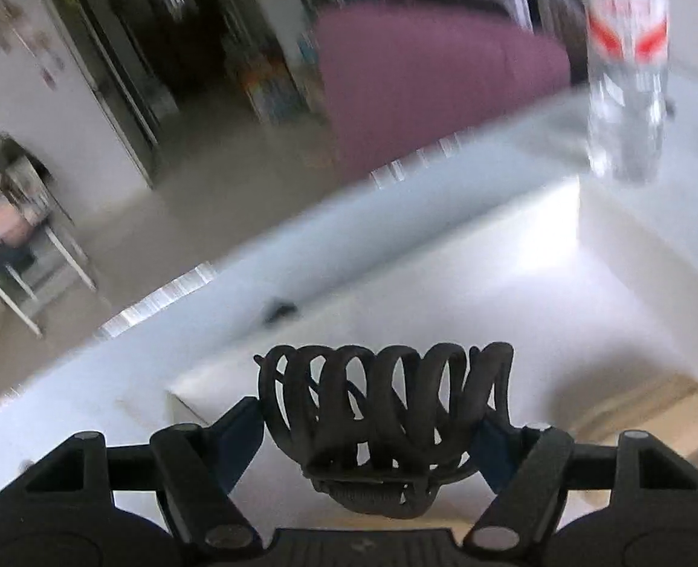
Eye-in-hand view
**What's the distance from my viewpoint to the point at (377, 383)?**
12.5 centimetres.

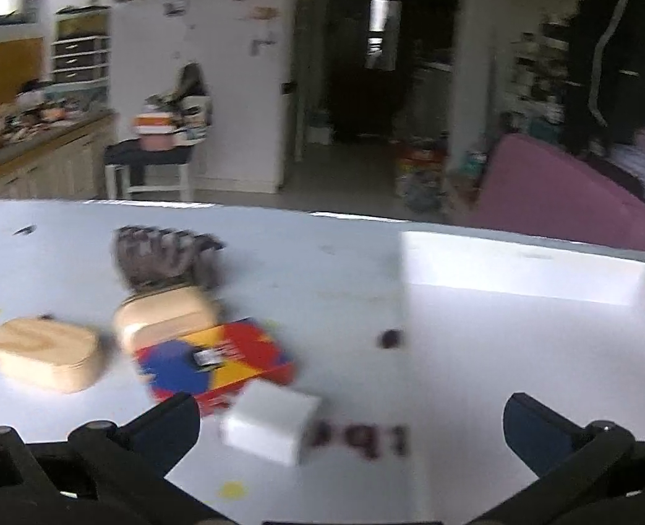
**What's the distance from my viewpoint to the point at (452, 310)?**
37.8 centimetres.

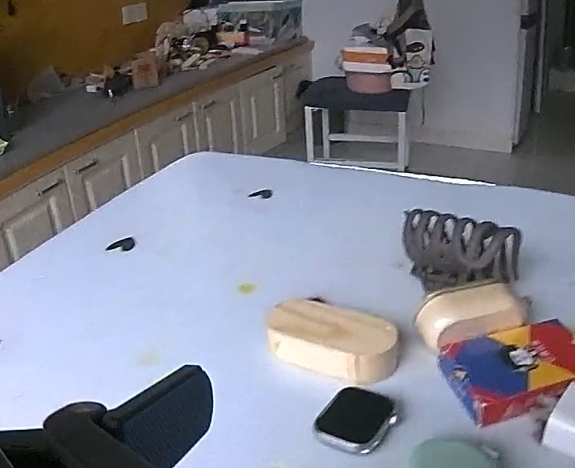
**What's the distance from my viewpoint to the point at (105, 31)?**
240.6 centimetres.

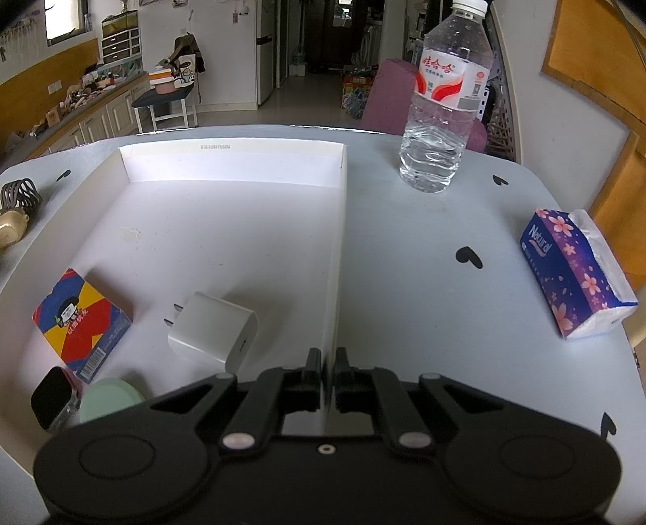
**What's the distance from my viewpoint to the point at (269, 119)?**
215.3 centimetres.

